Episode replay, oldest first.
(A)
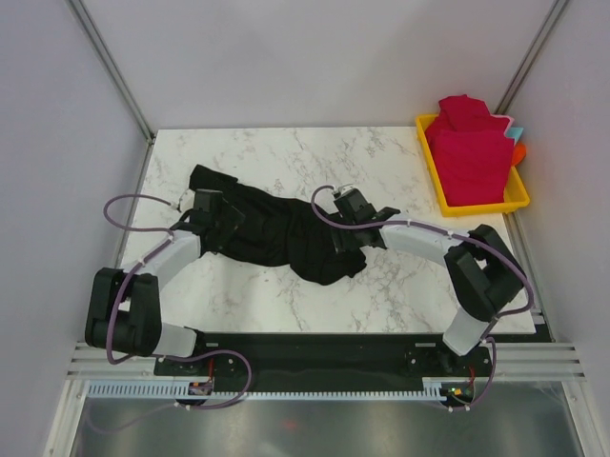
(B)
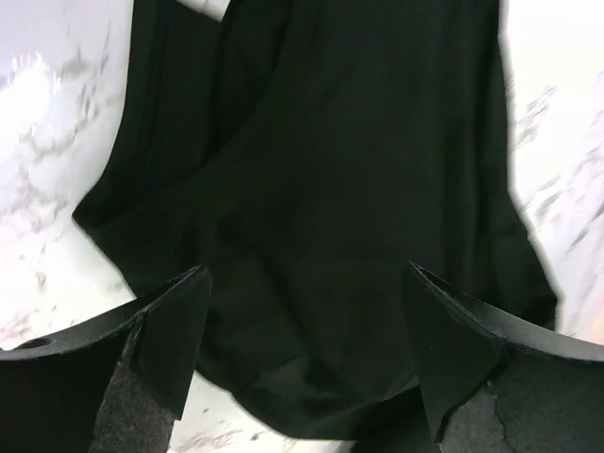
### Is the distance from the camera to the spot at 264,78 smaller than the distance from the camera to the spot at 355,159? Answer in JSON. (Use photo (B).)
{"result": true}

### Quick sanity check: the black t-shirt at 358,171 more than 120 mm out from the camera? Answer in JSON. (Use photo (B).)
{"result": true}

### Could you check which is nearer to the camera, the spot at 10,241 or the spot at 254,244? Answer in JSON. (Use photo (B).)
{"result": "spot at 10,241"}

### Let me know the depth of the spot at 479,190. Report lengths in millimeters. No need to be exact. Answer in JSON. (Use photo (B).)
{"result_mm": 258}

